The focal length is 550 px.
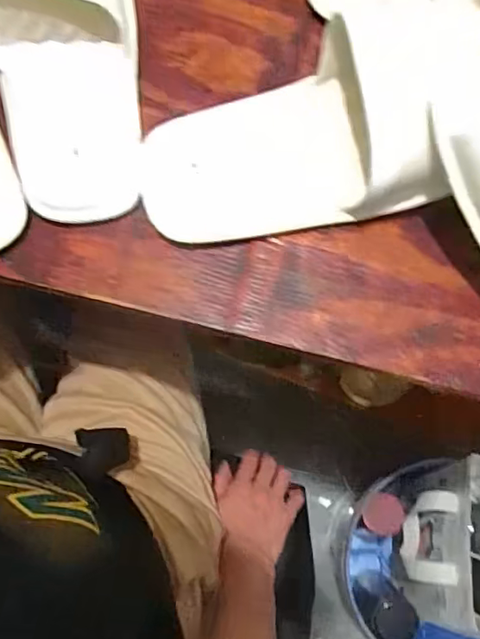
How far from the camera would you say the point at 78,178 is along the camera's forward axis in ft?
1.275

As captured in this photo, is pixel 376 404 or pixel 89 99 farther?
pixel 376 404

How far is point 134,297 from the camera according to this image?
0.374m

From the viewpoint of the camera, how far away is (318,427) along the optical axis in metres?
0.997

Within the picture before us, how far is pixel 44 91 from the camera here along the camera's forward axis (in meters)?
0.413

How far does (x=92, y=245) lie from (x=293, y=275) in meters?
0.134

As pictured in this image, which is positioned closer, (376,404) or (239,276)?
(239,276)

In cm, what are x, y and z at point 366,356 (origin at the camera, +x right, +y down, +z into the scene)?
(8.3, 2.5, 35.7)

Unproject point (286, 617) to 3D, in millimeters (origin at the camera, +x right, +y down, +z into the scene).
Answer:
(55, 357, 612)

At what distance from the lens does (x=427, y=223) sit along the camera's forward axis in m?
0.374

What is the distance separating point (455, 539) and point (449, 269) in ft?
1.453

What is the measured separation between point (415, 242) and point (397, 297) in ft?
0.131

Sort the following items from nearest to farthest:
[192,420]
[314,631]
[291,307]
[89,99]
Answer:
[291,307]
[89,99]
[192,420]
[314,631]

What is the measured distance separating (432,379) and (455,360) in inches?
0.81

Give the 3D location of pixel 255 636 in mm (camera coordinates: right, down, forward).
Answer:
(14, 276, 444)

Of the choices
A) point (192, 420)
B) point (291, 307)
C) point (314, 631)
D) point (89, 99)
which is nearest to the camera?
point (291, 307)

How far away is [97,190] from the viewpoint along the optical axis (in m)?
0.385

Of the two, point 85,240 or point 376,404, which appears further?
point 376,404

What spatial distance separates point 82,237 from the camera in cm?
38.5

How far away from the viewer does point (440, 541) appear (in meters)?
0.665

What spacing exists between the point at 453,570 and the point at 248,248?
0.492 meters

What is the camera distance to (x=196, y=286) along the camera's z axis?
1.226 ft

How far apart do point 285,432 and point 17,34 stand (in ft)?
2.480
